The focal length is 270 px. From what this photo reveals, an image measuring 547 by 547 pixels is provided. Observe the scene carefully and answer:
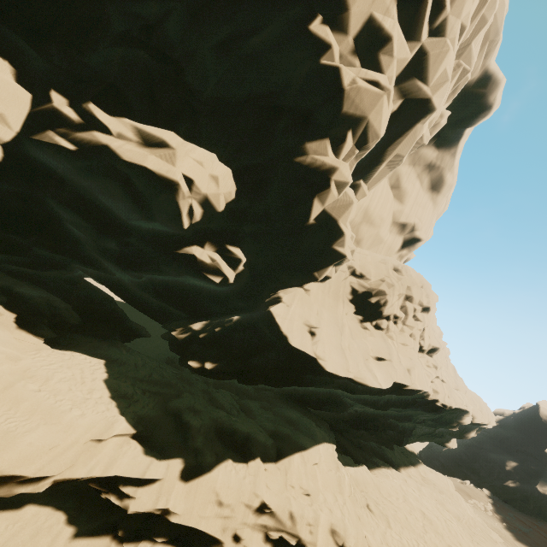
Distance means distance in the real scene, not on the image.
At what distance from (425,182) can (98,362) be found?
3070cm

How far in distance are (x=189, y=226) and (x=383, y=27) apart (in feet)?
40.8

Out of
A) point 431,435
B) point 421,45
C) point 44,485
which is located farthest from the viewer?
point 431,435

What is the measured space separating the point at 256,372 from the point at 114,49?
14635 millimetres

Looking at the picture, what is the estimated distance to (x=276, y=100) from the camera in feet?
41.8

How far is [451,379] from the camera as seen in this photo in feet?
79.5

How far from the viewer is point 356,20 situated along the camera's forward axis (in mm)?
11781

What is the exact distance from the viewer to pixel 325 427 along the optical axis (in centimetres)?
1881

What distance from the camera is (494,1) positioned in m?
16.0

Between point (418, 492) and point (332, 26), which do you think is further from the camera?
point (418, 492)

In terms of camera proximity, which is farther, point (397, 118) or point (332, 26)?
point (397, 118)

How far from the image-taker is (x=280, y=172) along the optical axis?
43.9 feet

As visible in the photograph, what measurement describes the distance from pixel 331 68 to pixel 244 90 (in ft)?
13.3

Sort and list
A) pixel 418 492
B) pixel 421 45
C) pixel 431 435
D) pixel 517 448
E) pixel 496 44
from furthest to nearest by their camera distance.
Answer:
pixel 517 448 → pixel 431 435 → pixel 496 44 → pixel 418 492 → pixel 421 45

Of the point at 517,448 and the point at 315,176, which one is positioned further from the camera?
the point at 517,448

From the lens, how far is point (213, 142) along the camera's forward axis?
43.1 ft

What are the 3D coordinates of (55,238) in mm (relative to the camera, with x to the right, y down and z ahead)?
(-10610, -1682, 13289)

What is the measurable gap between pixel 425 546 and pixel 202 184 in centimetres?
1959

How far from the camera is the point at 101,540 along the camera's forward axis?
8.95 meters

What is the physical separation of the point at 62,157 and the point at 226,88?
7.73 m

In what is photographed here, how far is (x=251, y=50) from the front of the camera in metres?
12.1

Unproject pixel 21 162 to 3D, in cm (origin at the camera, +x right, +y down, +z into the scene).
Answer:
(-969, -426, 1053)

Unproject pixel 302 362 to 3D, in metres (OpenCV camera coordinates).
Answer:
(1.27, 3.97, 12.16)
